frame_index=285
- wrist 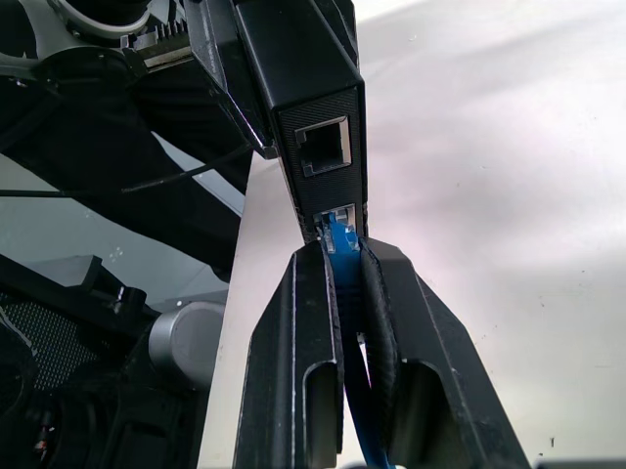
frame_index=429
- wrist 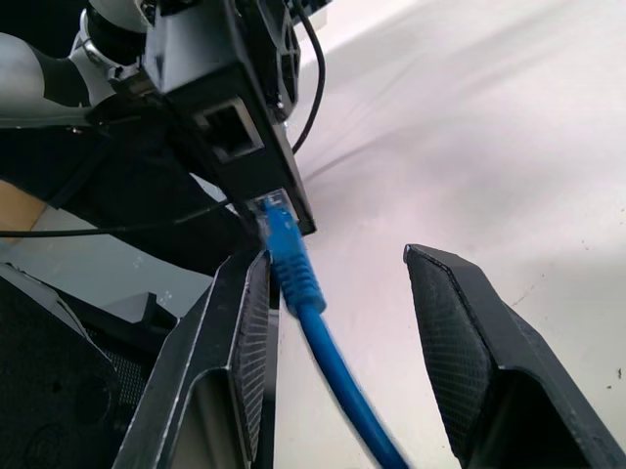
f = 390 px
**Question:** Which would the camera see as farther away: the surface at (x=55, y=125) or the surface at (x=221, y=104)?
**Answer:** The surface at (x=55, y=125).

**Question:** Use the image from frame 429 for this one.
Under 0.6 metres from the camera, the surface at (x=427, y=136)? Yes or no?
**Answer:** Yes.

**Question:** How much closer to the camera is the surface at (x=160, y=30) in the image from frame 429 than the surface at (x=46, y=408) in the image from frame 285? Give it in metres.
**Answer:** 0.185 metres.

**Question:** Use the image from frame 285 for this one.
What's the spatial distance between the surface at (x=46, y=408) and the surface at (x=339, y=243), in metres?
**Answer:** 0.307 metres.

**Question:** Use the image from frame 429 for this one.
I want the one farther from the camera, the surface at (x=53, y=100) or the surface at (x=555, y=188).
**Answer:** The surface at (x=53, y=100).

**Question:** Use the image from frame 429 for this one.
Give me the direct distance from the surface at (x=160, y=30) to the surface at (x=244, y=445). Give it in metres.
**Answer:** 0.097 metres.

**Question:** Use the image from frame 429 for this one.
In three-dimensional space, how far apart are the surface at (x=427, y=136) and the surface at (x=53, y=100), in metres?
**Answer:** 0.266 metres.

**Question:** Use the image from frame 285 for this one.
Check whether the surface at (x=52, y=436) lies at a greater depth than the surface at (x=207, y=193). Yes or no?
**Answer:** No.

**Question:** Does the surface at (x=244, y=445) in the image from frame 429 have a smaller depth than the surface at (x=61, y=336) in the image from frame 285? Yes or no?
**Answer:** Yes.

